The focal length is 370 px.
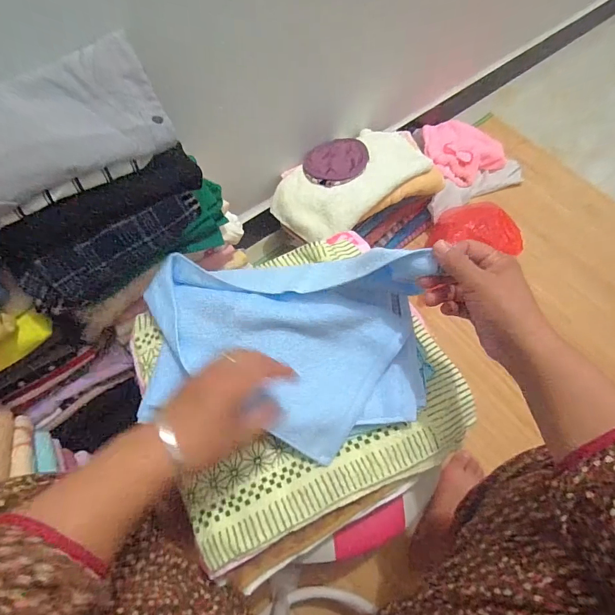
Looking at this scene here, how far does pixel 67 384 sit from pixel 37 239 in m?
0.282

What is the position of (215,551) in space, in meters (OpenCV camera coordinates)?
(-0.096, 0.255, 0.383)

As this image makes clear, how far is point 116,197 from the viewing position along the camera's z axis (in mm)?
439

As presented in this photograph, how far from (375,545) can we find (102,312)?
61.8 centimetres

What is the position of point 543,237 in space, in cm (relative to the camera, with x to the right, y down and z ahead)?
(71.2, -21.2, 110.3)

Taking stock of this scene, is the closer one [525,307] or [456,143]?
[525,307]

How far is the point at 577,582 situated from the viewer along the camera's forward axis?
10.93 inches

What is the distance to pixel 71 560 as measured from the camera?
0.757ft

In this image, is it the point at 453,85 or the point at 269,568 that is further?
the point at 453,85

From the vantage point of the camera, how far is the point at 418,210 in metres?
0.889

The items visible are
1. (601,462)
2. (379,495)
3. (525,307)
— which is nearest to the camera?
(601,462)

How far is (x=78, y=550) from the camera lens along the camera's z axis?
236 millimetres

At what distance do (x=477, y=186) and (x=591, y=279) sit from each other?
424 millimetres

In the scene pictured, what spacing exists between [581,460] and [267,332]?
0.301 metres

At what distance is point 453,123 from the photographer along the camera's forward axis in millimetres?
1053

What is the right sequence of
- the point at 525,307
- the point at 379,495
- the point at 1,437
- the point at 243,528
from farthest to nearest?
1. the point at 1,437
2. the point at 379,495
3. the point at 243,528
4. the point at 525,307

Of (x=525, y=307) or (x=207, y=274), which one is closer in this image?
(x=525, y=307)

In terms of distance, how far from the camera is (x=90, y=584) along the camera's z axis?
0.771ft

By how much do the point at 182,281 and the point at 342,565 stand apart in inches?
22.66

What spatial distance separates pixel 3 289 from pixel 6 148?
0.560ft

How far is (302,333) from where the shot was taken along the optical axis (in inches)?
16.64

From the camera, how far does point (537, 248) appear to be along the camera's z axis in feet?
3.647

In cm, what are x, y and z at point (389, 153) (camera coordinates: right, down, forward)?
(17.1, -32.1, 76.2)
